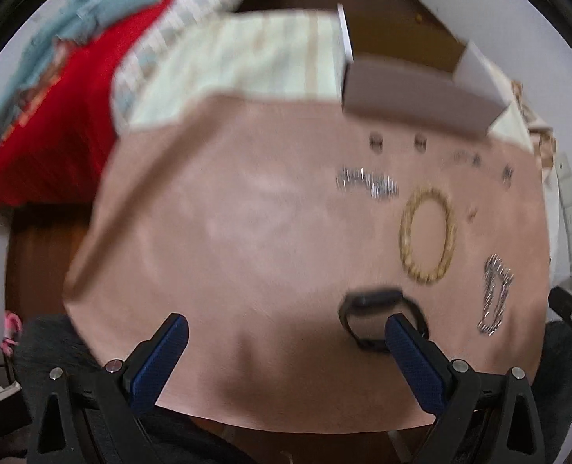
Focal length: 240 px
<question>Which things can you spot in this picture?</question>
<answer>There is a dark C-shaped cuff, a yellowish ring-shaped band, some silvery chains or trinkets, small earring-like pieces, an open box and patterned cloth.</answer>
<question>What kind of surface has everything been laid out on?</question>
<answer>The things are lying on a plain pinkish-brown surface.</answer>
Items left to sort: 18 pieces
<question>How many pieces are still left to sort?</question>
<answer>18 pieces</answer>
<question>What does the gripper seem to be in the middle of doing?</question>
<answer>Possibly picking up jewellery</answer>
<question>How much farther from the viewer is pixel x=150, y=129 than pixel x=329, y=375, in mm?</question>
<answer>68 mm.</answer>
